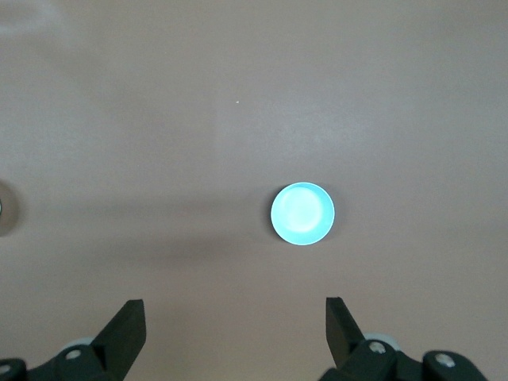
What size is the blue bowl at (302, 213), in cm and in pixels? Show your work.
Actual size ≈ 12.4 cm
Opposite edges: (270, 213), (335, 213)
Size in the image = 335 - 270 = 65 px
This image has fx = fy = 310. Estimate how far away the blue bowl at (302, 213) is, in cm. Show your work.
Distance from the camera = focal length · actual size / size in the image = 310 · 12.4 / 65 = 59.1 cm
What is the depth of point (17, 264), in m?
0.63
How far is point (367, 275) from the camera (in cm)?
63.3
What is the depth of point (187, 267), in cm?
63.0
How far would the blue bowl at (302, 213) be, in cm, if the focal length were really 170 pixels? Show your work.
Distance from the camera = focal length · actual size / size in the image = 170 · 12.4 / 65 = 32.4 cm
